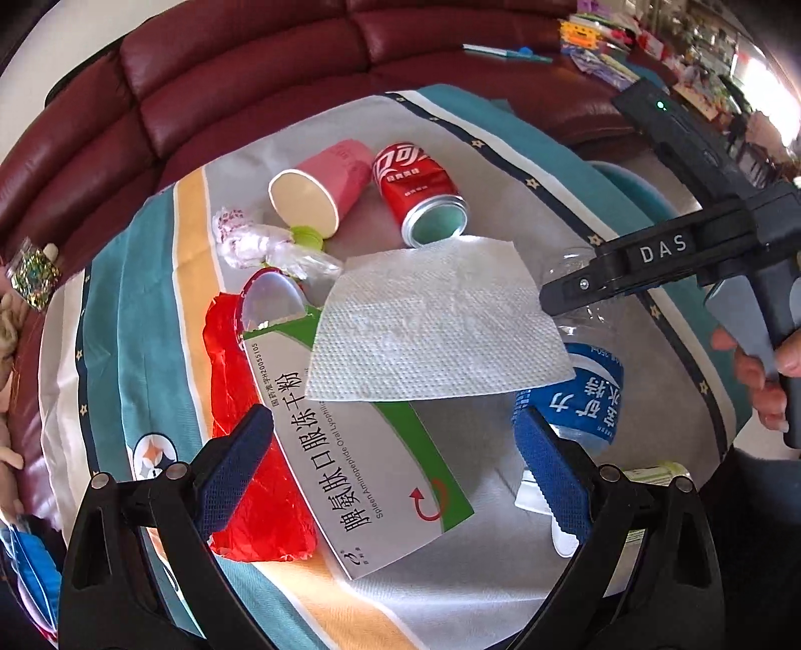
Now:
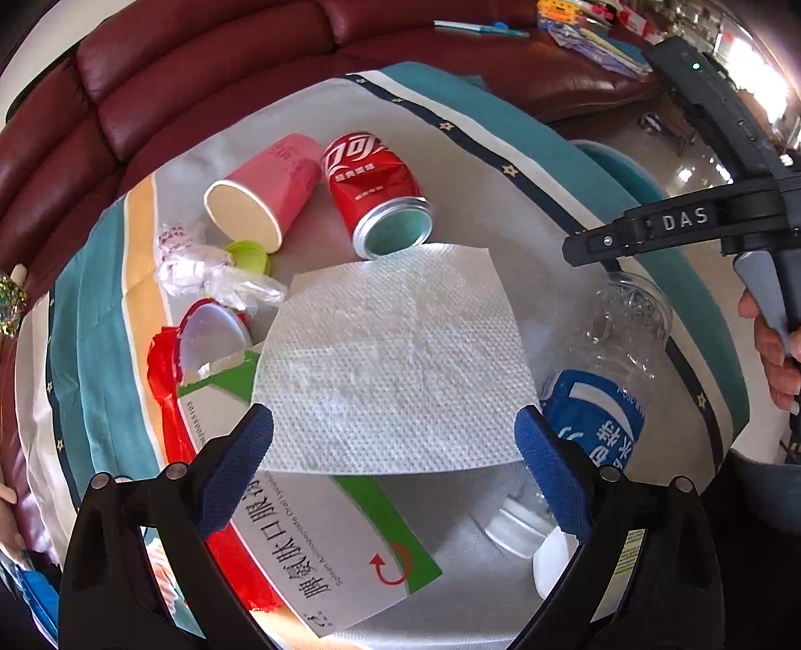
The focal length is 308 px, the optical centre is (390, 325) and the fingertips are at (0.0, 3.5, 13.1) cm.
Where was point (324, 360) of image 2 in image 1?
[379, 311]
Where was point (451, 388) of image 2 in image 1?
[487, 330]
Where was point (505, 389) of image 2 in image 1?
[532, 333]
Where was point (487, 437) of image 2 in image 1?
[521, 367]
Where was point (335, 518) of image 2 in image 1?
[381, 449]
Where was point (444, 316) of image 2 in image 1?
[479, 282]
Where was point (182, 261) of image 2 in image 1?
[246, 237]
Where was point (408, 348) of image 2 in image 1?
[450, 302]
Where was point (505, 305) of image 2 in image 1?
[530, 280]
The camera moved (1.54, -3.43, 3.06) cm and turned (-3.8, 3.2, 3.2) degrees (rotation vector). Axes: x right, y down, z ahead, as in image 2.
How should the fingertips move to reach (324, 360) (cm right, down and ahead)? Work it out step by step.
Same point in image 1: (379, 311)
Lens distortion: small
Corrected for the turn = (379, 311) rotated by (3.8, -3.2, -3.2) degrees = (360, 291)
Parallax in y = 291 - 360 = -69 px
Pixels from centre = 291 - 325 = -34 px
Depth = (focal length · move down - pixels from centre · move ahead) / parallax = (308 · (-3.43) - (-34) · 3.06) / (-69) = (-1056.44 - (-104.04)) / (-69) = -952.4 / (-69) = 13.8 cm
Right of the camera = (x - centre x) · depth / focal length = (324 - 390) · 13.8 / 308 = -3.0 cm
Down from the camera = (y - centre y) · depth / focal length = (360 - 325) · 13.8 / 308 = 1.6 cm
Offset = (right, down, depth) - fingertips = (-3.0, 1.6, 13.8) - (0.0, 3.5, 13.1) = (-3.0, -1.9, 0.7) cm
Is that point where the fingertips would close? maybe
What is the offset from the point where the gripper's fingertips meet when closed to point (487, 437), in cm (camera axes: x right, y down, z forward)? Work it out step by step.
Same point in image 1: (521, 367)
Lens distortion: small
Corrected for the turn = (521, 367) rotated by (3.8, -3.2, -3.2) degrees = (502, 339)
Parallax in y = 339 - 437 = -98 px
Pixels from centre = 339 - 325 = 14 px
Depth = (focal length · move down - pixels from centre · move ahead) / parallax = (308 · (-3.43) - 14 · 3.06) / (-98) = (-1056.44 - 42.84) / (-98) = -1099.28 / (-98) = 11.2 cm
Right of the camera ≈ 3.8 cm
Down from the camera ≈ 4.4 cm
Offset = (right, down, depth) - fingertips = (3.8, 4.4, 11.2) - (0.0, 3.5, 13.1) = (3.8, 0.9, -1.9) cm
Is that point where the fingertips would close? maybe
